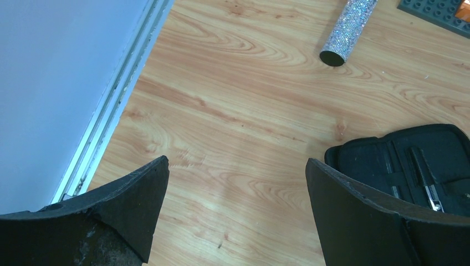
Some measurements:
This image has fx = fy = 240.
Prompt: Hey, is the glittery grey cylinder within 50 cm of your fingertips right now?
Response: Yes.

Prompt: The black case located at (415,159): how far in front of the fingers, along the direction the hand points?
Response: Depth-wise, along the approach, the black case lies in front of the fingers by 10.0 cm.

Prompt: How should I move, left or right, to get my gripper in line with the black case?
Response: To bring the tool in line with the black case, nudge it right.

